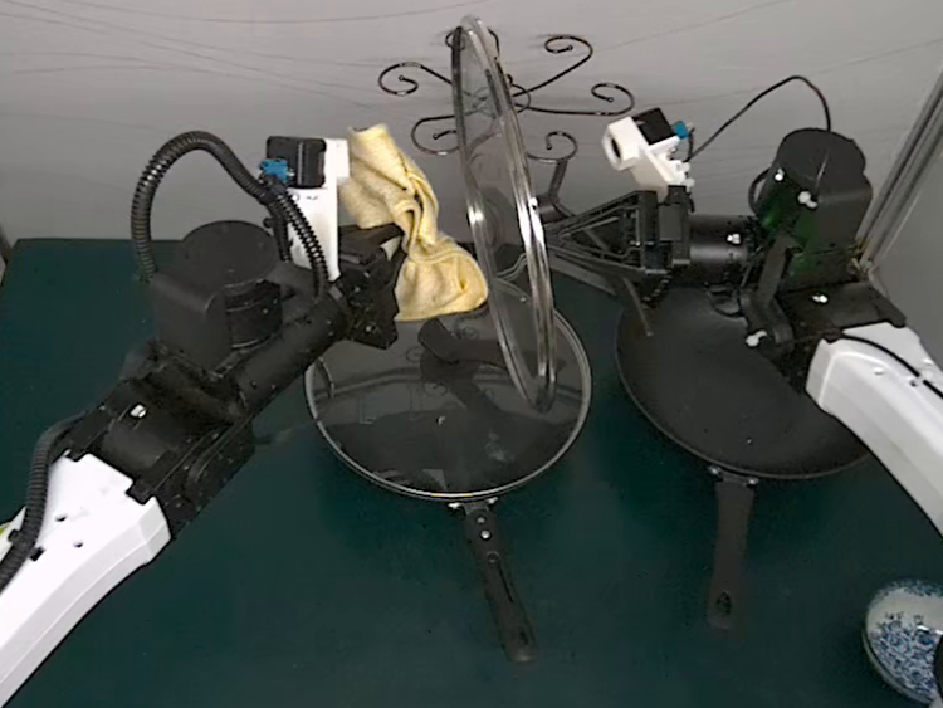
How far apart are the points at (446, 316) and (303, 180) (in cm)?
16.5
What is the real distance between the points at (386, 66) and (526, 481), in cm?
44.5
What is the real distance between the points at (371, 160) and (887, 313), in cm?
36.6
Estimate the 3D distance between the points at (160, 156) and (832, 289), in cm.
46.8
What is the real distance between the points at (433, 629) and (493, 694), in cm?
8.3
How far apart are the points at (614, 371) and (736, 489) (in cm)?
17.6
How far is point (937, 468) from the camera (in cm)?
53.0
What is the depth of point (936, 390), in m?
0.561
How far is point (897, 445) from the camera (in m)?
0.561
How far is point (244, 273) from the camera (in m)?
0.501
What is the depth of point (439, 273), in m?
0.668
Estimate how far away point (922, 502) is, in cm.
54.7
